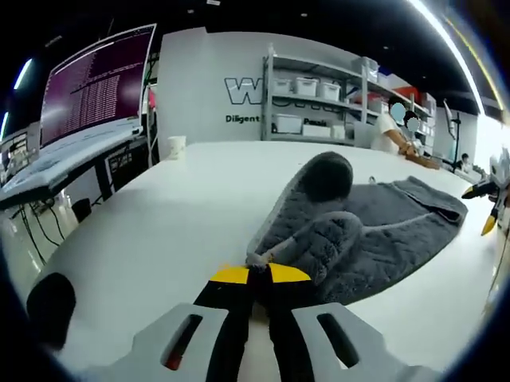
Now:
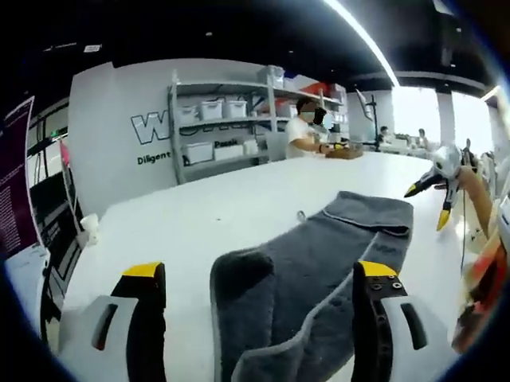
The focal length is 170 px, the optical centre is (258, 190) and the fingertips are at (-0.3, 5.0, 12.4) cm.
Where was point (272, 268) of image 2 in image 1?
[349, 188]
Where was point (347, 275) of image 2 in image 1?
[400, 222]
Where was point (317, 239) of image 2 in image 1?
[381, 197]
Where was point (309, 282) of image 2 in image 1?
[367, 216]
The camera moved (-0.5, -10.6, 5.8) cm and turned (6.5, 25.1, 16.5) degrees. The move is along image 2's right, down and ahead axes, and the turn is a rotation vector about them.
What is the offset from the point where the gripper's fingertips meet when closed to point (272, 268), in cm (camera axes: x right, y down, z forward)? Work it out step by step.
Same point in image 1: (349, 188)
Lens distortion: too large to triangulate
Depth by eye ≈ 23.0 cm
Right of the camera ≈ 2.0 cm
Down from the camera ≈ 11.4 cm
Offset = (right, down, depth) − fingertips = (2.0, 11.4, 23.0) − (-0.3, 5.0, 12.4) = (2.3, 6.4, 10.6) cm
Between the fingers? no
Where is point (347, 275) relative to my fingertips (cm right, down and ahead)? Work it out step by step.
Same point in image 1: (400, 222)
Lens distortion: too large to triangulate
Depth by eye ≈ 21.5 cm
Right of the camera ≈ 14.0 cm
Down from the camera ≈ 13.4 cm
Offset = (right, down, depth) − fingertips = (14.0, 13.4, 21.5) − (-0.3, 5.0, 12.4) = (14.3, 8.4, 9.1) cm
Between the fingers? no
